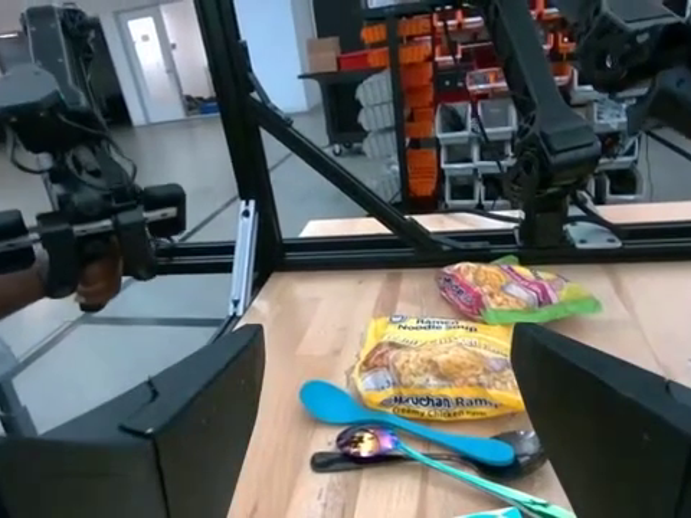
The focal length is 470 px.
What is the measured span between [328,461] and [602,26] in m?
0.416

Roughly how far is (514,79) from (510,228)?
0.190m

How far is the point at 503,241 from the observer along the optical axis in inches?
23.78

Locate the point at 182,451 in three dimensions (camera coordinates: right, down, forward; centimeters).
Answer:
(-2.3, 2.7, 6.5)

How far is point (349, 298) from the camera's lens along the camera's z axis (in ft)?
1.829

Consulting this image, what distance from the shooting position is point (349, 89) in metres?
3.578

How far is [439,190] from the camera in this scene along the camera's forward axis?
2421 mm

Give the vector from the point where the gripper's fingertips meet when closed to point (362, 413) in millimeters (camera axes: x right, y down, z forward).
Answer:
(3, 106, 266)

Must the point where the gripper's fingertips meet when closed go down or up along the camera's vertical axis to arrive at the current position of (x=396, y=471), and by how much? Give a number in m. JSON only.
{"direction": "down", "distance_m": 0.133}

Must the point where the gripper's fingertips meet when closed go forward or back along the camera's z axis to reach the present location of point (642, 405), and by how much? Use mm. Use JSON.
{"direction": "back", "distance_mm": 43}

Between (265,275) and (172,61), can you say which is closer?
(265,275)

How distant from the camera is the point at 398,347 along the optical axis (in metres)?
0.388

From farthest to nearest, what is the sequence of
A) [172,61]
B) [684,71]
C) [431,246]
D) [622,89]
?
[172,61]
[431,246]
[622,89]
[684,71]

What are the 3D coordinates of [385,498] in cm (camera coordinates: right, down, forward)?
(2.7, 16.2, 31.2)

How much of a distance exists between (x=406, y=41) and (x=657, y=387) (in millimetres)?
2506

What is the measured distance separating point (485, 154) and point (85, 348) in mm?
1900

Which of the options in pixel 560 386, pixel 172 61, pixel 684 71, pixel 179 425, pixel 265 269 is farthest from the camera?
pixel 172 61

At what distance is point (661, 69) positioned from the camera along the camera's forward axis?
0.364 meters

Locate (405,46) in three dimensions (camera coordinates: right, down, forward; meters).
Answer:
(0.298, -1.062, 2.322)

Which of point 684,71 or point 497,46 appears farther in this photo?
point 497,46

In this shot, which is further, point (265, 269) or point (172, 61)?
point (172, 61)

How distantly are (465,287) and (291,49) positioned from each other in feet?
16.898

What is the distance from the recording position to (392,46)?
2319mm

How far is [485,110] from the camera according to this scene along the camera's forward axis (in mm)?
2019

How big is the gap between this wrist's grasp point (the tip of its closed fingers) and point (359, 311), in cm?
42.1

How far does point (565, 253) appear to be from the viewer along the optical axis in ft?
1.816

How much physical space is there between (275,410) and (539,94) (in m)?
0.429
